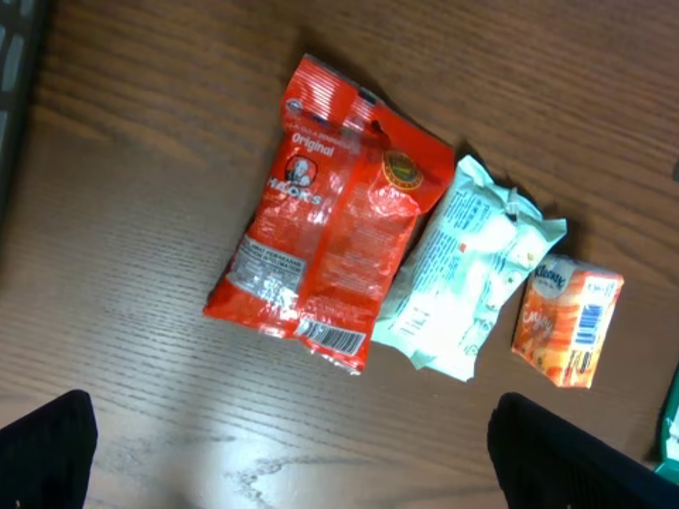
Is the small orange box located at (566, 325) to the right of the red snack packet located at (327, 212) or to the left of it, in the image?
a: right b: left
a: right

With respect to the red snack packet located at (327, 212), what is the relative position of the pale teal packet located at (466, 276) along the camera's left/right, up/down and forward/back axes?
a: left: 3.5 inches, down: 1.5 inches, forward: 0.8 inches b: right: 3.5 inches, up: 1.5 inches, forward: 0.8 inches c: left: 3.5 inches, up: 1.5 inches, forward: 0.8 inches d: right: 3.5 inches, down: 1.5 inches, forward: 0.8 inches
d: right: 3.5 inches, down: 1.5 inches, forward: 0.8 inches

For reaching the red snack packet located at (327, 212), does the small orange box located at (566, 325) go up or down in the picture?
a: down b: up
b: up

